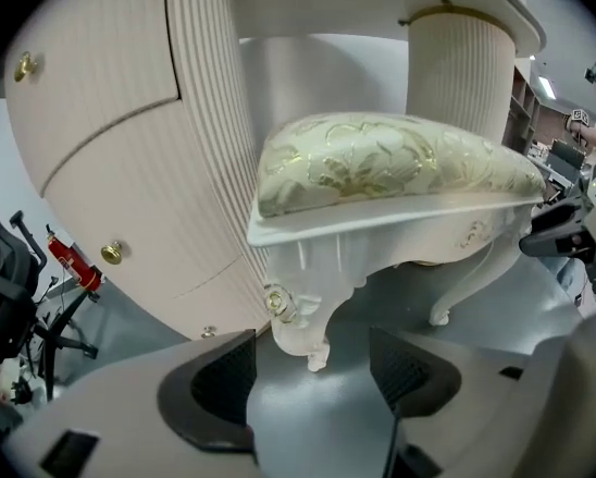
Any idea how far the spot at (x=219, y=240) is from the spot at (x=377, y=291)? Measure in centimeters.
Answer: 42.7
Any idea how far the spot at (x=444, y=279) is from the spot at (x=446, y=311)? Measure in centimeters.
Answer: 16.1
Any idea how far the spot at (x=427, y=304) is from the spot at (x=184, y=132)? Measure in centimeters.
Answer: 61.2
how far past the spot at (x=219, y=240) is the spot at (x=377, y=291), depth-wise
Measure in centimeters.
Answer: 21.8
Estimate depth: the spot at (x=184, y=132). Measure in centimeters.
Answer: 13.1
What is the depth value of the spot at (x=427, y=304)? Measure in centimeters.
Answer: 36.6
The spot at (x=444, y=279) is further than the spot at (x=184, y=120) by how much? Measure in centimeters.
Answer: 27.5
